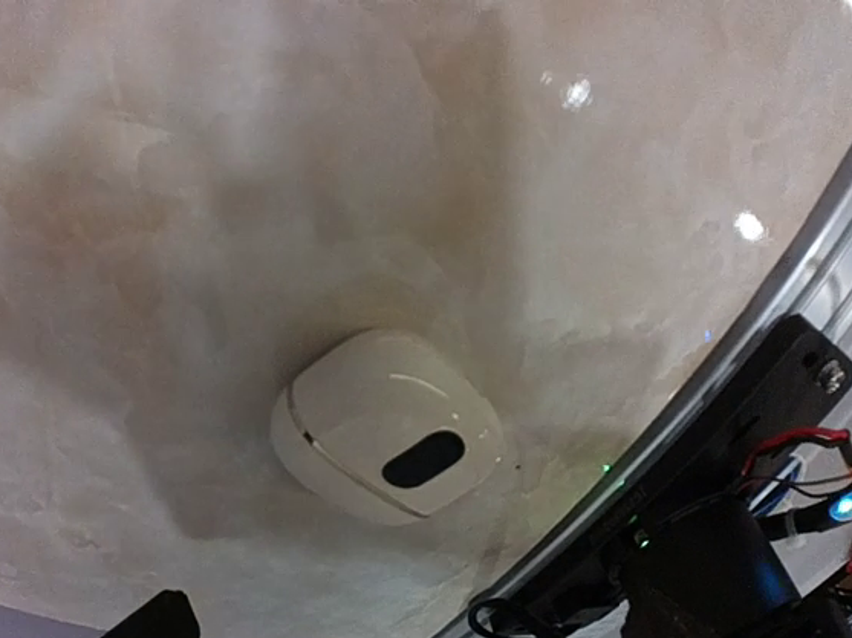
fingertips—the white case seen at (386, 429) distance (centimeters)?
4.1 cm

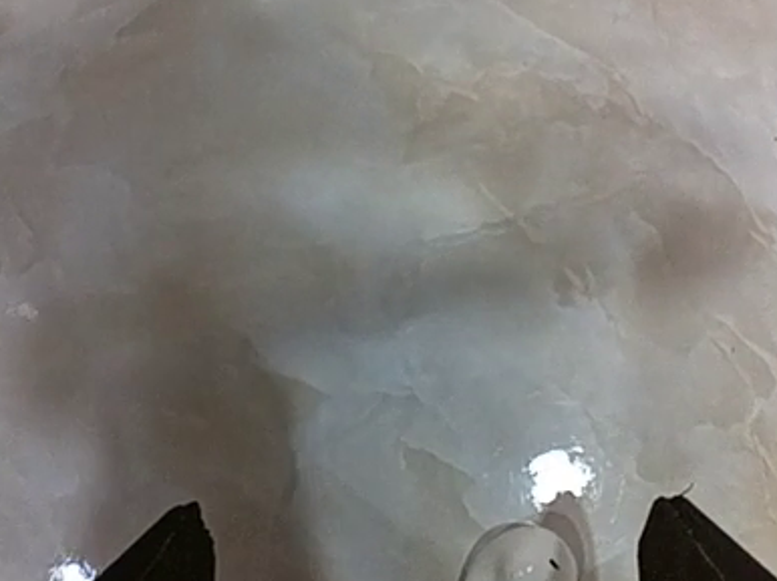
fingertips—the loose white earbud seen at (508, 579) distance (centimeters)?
2.7 cm

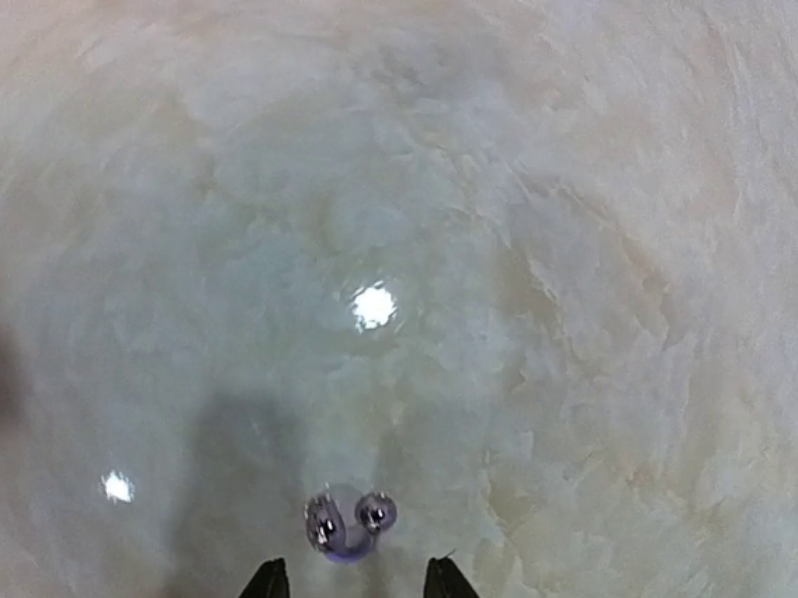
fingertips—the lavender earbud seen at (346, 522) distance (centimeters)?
6.3 cm

